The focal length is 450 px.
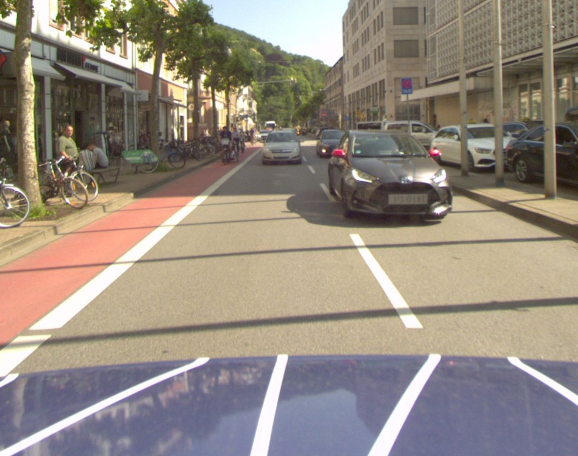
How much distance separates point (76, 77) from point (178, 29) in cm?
533

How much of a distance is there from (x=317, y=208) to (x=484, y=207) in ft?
10.8

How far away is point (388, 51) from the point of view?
55.8 metres

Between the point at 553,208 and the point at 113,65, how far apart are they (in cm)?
2248

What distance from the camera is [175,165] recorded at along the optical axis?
2034cm

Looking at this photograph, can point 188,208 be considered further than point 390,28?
No

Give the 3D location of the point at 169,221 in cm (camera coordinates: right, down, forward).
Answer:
(-225, -16, 862)

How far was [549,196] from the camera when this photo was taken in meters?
8.19

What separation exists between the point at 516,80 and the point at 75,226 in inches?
1066

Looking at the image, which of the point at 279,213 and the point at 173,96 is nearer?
the point at 279,213

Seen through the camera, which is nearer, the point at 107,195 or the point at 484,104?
the point at 107,195

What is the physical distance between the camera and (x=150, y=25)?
1553 cm

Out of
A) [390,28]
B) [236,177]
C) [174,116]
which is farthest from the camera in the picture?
[390,28]

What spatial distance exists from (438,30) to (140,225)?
35.9m

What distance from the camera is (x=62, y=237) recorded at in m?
7.56

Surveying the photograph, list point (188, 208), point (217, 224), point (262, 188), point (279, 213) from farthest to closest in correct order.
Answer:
point (262, 188), point (188, 208), point (279, 213), point (217, 224)

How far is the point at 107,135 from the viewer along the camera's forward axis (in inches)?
853

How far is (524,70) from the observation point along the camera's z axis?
23.7 m

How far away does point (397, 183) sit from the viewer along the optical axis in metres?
7.63

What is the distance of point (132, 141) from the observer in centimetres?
2761

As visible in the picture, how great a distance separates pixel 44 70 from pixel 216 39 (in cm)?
906

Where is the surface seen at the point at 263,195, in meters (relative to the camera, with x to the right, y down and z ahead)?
(-0.63, -0.85, 11.31)

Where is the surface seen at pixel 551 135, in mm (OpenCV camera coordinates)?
(4689, -1668, 7943)
